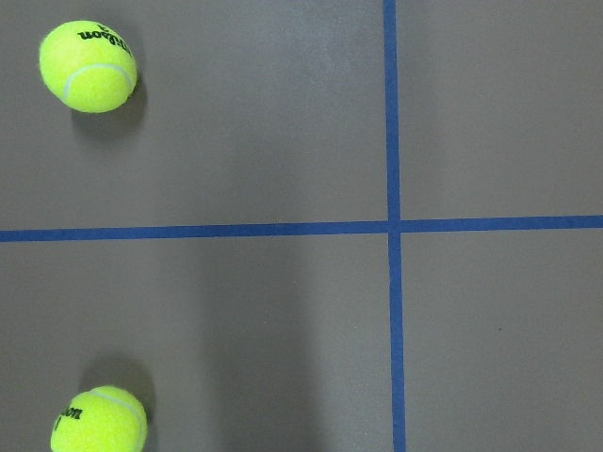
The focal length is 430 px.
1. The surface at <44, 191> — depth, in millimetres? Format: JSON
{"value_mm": 382}
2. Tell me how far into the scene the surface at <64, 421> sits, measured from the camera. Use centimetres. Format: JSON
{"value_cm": 31.8}
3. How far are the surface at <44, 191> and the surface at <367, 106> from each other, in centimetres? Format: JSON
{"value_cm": 29.0}
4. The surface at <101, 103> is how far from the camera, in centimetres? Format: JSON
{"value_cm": 33.9}
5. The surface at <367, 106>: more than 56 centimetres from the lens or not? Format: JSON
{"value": false}
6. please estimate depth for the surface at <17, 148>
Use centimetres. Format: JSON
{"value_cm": 38.5}
